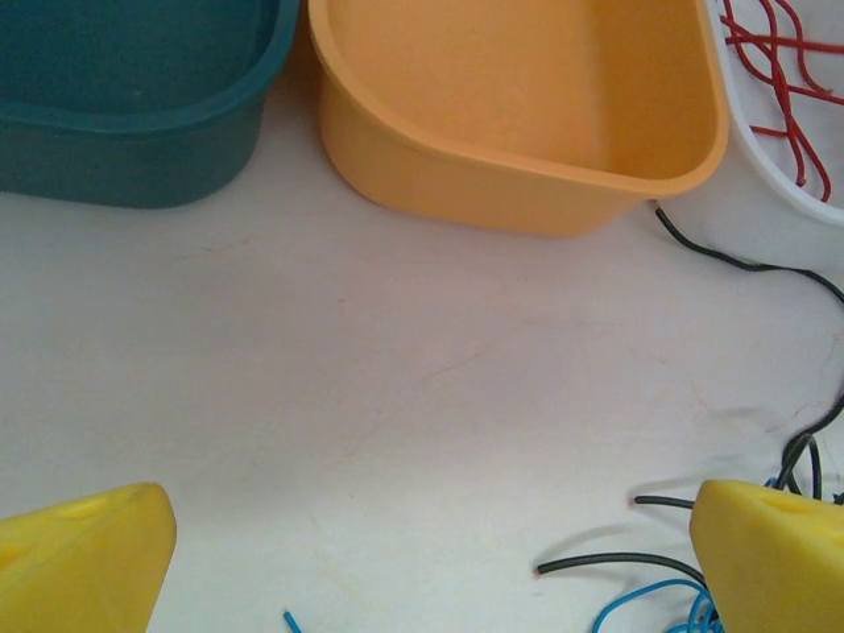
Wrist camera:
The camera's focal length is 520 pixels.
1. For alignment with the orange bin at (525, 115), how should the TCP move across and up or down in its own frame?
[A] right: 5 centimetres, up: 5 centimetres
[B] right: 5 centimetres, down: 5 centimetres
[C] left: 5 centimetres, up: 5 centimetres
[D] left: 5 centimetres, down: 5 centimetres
[A] right: 5 centimetres, up: 5 centimetres
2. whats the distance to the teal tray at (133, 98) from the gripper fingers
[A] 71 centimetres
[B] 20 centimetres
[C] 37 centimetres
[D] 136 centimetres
[B] 20 centimetres
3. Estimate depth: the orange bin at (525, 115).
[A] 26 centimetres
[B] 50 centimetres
[A] 26 centimetres
